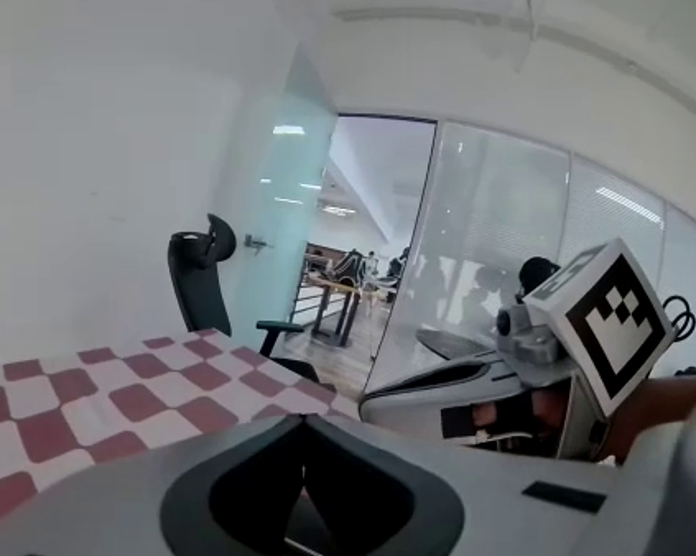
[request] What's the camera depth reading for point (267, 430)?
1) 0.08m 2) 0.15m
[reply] 1)
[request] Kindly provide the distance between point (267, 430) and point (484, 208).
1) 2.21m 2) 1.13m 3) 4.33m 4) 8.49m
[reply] 1)
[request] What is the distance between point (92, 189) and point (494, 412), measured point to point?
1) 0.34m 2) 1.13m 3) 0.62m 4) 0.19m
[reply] 2)
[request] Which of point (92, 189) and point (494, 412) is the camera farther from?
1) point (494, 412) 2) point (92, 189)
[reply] 2)
